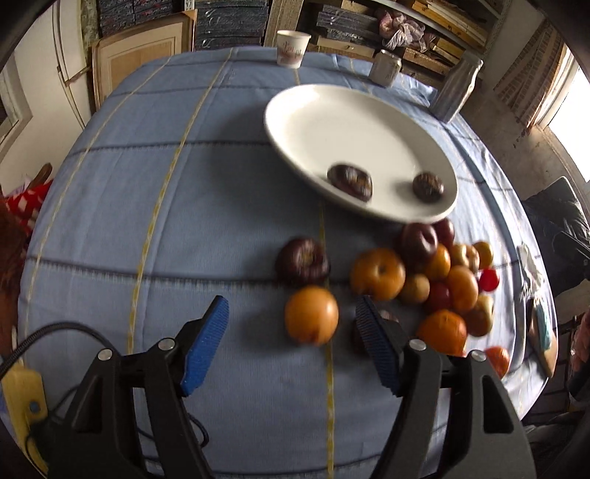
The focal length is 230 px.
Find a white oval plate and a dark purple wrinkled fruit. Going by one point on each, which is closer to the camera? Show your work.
White oval plate: pixel (318, 127), depth: about 26.5 cm
Dark purple wrinkled fruit: pixel (349, 178), depth: about 19.4 cm
Depths: 19.4 < 26.5
Closer to the camera: dark purple wrinkled fruit
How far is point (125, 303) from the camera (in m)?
0.146
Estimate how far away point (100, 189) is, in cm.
18.4
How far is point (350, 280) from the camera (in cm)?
17.2
